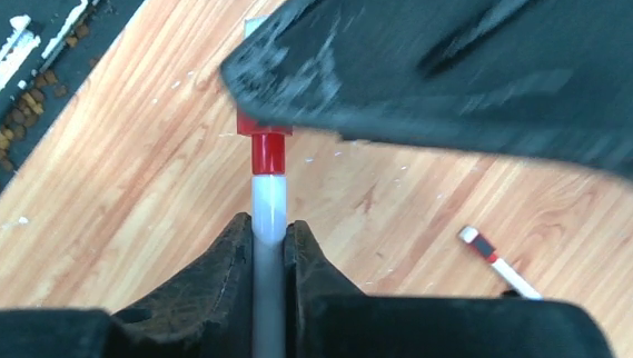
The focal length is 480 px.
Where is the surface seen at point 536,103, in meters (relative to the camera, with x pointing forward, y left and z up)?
(0.070, -0.032, 0.011)

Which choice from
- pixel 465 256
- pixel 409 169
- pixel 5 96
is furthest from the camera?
pixel 465 256

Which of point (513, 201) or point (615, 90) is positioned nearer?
point (615, 90)

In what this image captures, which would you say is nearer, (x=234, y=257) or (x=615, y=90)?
(x=615, y=90)

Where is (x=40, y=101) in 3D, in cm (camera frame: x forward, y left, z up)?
(28.3, 17.0, 4.8)

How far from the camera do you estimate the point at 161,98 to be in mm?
295

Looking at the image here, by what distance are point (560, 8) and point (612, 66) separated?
0.035 feet

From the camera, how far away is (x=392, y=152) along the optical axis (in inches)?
14.00

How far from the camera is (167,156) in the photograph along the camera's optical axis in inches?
12.01

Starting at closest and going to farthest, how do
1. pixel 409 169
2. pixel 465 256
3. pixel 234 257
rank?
pixel 234 257 < pixel 409 169 < pixel 465 256

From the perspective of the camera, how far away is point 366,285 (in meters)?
0.377

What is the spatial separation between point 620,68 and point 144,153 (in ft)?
0.917

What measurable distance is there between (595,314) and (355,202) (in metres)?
0.280

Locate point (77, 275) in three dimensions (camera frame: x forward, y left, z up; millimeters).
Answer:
(306, 158, -63)

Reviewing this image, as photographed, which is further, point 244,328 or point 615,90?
point 244,328

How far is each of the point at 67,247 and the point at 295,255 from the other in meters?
0.249

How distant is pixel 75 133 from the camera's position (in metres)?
0.284

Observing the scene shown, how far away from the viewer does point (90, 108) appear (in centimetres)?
28.4

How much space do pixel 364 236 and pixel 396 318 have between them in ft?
1.097

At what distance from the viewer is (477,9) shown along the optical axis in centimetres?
7.4

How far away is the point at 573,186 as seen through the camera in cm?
41.6

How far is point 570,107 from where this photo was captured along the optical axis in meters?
0.068
